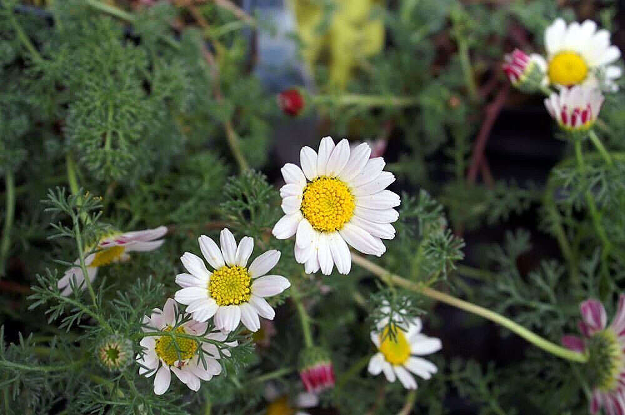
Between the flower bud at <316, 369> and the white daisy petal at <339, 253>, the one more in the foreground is the white daisy petal.
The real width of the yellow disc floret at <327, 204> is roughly 1 centimetre.
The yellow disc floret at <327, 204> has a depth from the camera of 21 centimetres.
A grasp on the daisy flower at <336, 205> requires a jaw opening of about 3 centimetres.
